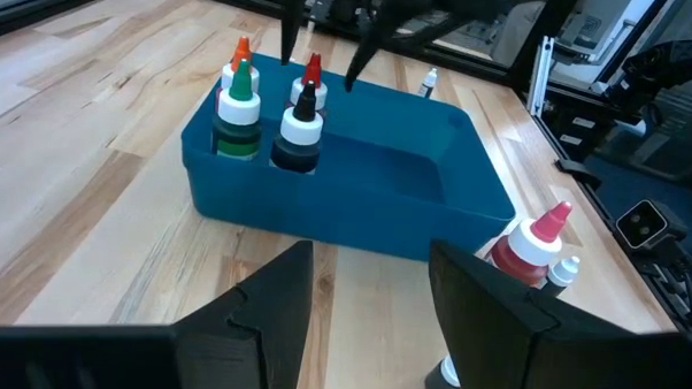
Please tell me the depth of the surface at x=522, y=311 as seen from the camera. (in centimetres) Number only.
6.5

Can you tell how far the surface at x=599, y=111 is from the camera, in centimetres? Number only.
76.6

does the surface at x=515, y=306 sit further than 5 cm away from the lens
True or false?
true

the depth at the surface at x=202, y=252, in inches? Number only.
10.5

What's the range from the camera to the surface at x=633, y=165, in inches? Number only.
56.6

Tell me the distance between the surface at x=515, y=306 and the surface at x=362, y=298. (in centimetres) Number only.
21.7

